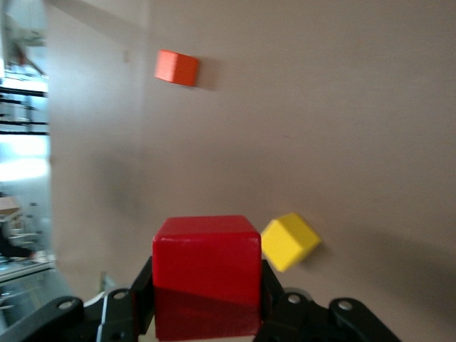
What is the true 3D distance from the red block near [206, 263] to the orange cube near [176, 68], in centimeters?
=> Approx. 40.8 centimetres
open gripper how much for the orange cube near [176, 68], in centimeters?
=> Approx. 4.8 centimetres
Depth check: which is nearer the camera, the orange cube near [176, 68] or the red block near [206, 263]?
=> The red block
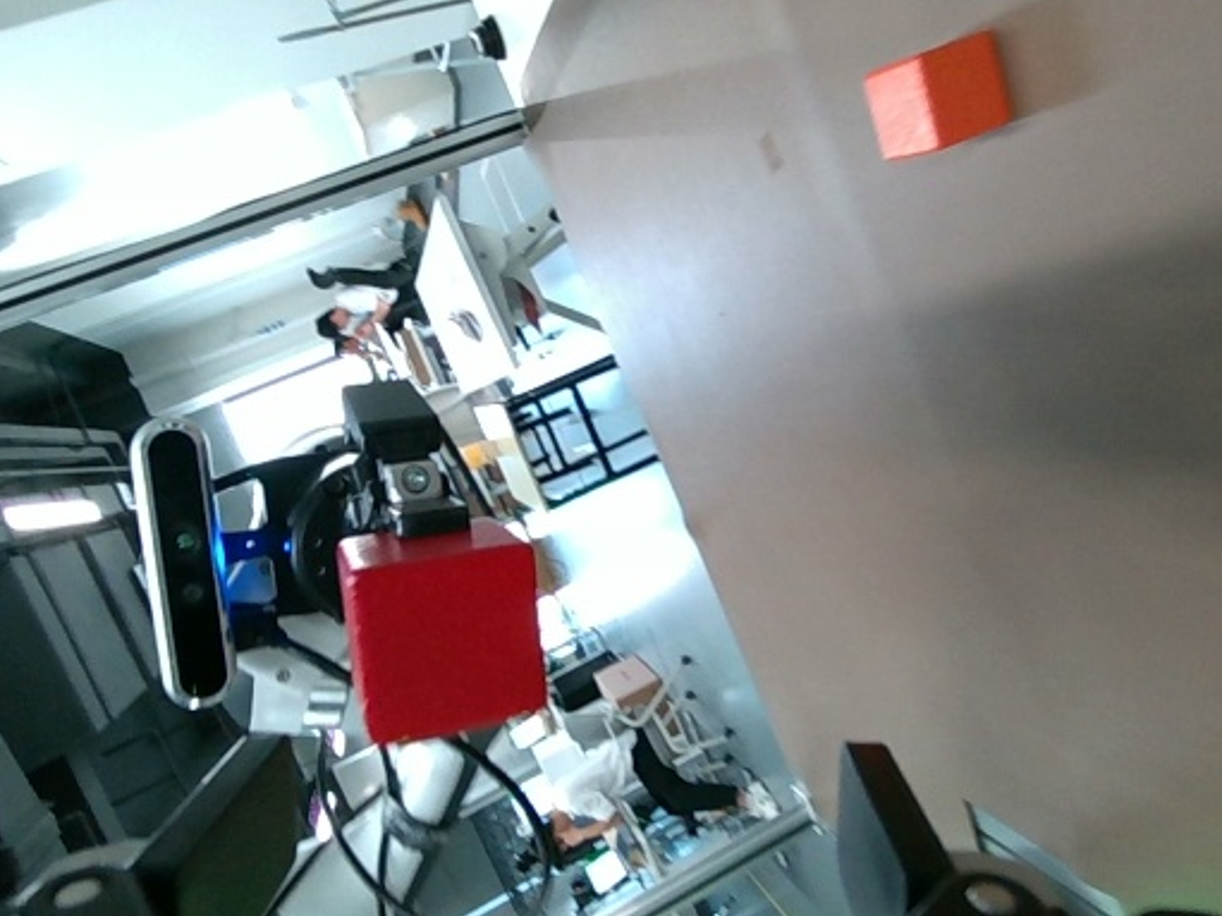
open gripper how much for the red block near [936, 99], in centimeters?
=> Approx. 4.7 centimetres
